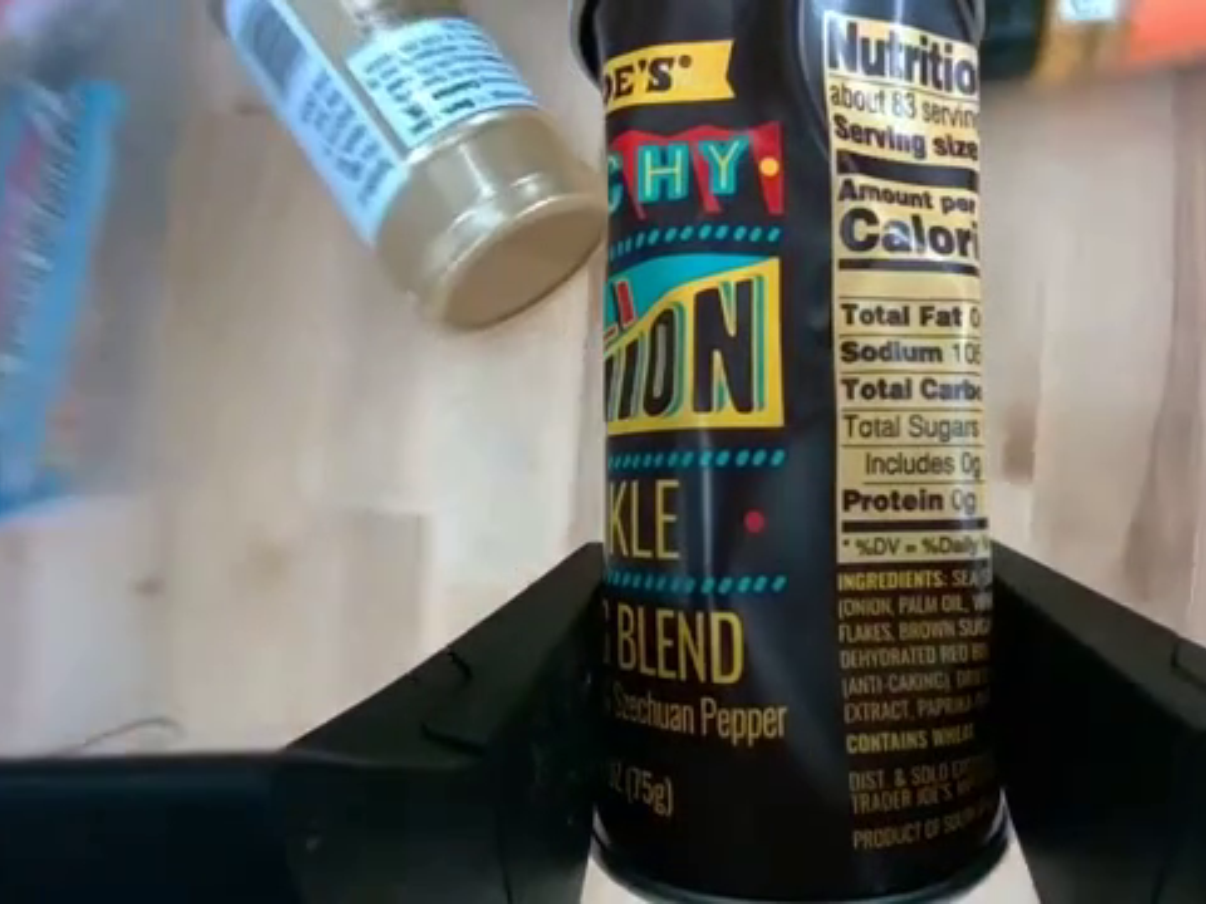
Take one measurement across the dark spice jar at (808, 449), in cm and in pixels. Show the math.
Physical size: about 3.9 cm
Opposite edges: (606, 455), (982, 445)
Size in pixels = sqrt((982 - 606)^2 + (455 - 445)^2) = 376 px
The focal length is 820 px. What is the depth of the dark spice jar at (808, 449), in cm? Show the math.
Depth = focal length * physical size / size in pixels = 820 * 3.9 / 376 = 8.5 cm
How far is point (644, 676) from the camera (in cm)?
7.9
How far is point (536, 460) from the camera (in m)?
0.247
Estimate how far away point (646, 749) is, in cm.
7.9
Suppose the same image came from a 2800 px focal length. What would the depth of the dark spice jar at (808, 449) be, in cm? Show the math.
Depth = focal length * physical size / size in pixels = 2800 * 3.9 / 376 = 29.0 cm
